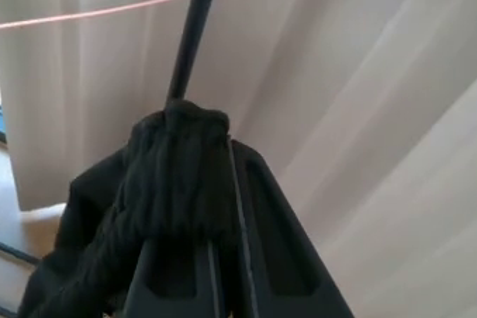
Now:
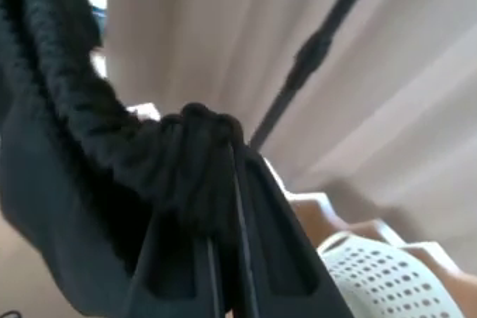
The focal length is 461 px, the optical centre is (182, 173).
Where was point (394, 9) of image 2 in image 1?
[257, 108]
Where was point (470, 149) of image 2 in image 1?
[350, 232]
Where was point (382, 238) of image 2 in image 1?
out of view
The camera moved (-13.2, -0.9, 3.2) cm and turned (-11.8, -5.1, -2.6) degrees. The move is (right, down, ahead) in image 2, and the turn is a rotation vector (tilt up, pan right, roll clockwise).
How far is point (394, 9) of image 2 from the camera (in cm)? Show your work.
Match in image 1: (257, 108)
Lens distortion: small
Corrected for the turn = (257, 108) rotated by (11.8, 5.1, 2.6) degrees = (310, 9)
Disparity in x = 310 − 394 = -84 px
Pixels from centre = 310 − 182 = 128 px
Depth = (focal length × move right − pixels from centre × move ahead) ÷ disparity = (461 × (-13.2) − 128 × 3.2) ÷ (-84) = (-6085.2 − 409.6) ÷ (-84) = -6494.8 ÷ (-84) = 77.3 cm
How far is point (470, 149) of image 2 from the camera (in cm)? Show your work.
Match in image 1: (350, 232)
Lens distortion: small
Corrected for the turn = (350, 232) rotated by (11.8, 5.1, 2.6) degrees = (396, 146)
Disparity in x = 396 − 470 = -74 px
Pixels from centre = 396 − 182 = 214 px
Depth = (focal length × move right − pixels from centre × move ahead) ÷ disparity = (461 × (-13.2) − 214 × 3.2) ÷ (-74) = (-6085.2 − 684.8) ÷ (-74) = -6770 ÷ (-74) = 91.5 cm
